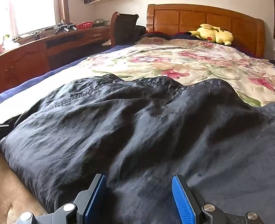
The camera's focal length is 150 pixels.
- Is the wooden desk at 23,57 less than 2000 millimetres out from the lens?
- yep
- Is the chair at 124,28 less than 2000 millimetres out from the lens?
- yep
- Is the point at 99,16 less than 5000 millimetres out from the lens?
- yep
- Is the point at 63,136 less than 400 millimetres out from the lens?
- yep
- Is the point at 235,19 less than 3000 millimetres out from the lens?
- yep
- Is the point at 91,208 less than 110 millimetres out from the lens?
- yep
